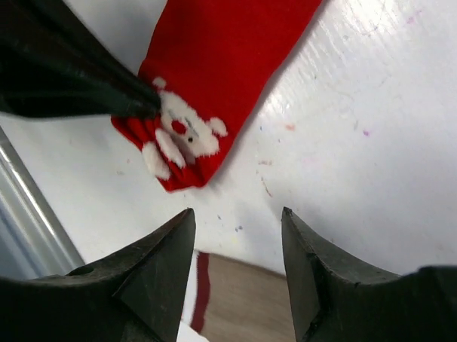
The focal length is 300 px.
To center on the bright red fabric sock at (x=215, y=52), the arm must translate left.
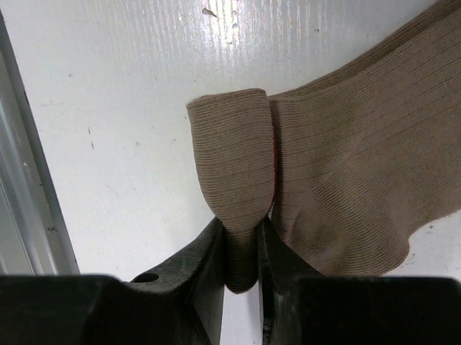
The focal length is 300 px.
To center on the tan sock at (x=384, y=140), the arm must translate right.
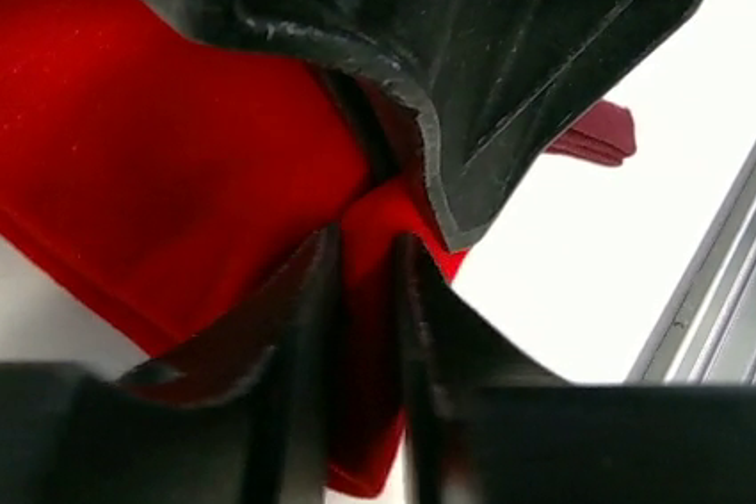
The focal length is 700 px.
To center on the bright red fabric sock at (x=132, y=150), the arm must translate left.
